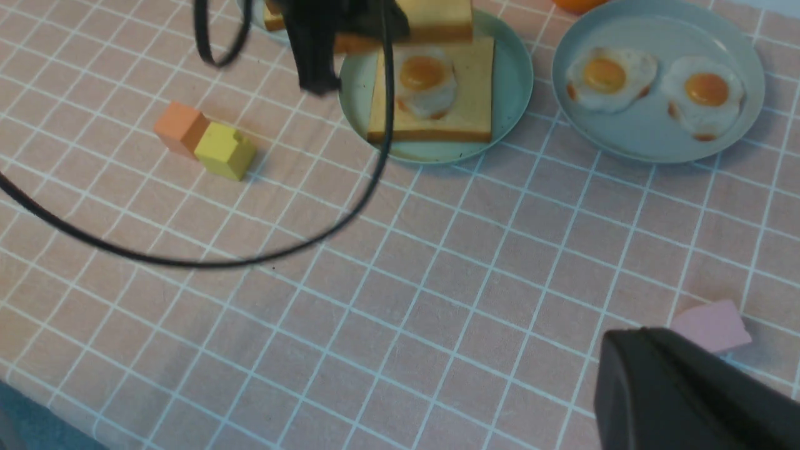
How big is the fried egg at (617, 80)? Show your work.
True size ≈ 7.8 cm
Opposite edges: (566, 77), (652, 83)
Size in pixels = √((652 − 566)² + (83 − 77)²) = 86 px
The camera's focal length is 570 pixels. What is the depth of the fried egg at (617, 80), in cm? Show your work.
Depth = focal length × true size ÷ size in pixels = 570 × 7.8 ÷ 86 = 51.7 cm
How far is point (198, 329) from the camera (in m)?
0.484
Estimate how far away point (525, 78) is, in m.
0.542
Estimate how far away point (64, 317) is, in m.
0.501
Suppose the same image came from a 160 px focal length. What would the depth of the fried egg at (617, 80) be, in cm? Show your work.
Depth = focal length × true size ÷ size in pixels = 160 × 7.8 ÷ 86 = 14.5 cm
